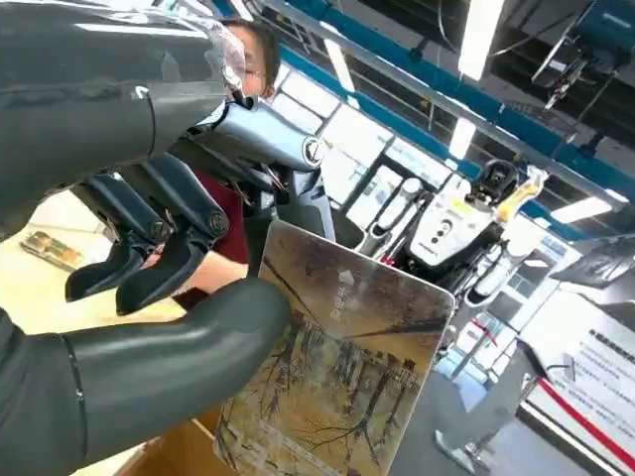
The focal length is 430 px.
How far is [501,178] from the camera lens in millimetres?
1905

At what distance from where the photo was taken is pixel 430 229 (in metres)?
1.901

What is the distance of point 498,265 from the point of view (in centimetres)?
178.9

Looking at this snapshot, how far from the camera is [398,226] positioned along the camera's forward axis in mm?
2055
